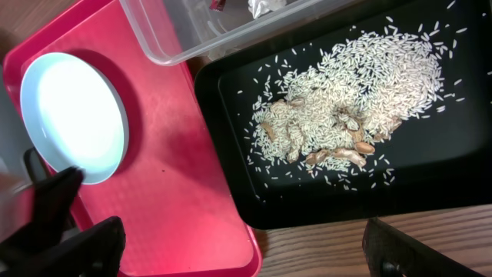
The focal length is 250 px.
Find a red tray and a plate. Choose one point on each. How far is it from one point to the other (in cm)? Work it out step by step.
Red tray: at (190, 238), depth ≈ 36.1 cm
Plate: at (74, 115), depth ≈ 35.8 cm
Gap across the image ≈ 24.5 cm
Depth gap = 36.1 − 35.8 = 0.3 cm
Distance = √(gap across the image² + depth gap²) = √(24.5² + 0.3²) = 24.5 cm
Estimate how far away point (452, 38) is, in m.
0.210
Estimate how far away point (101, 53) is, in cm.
32.0
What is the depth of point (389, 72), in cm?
23.0
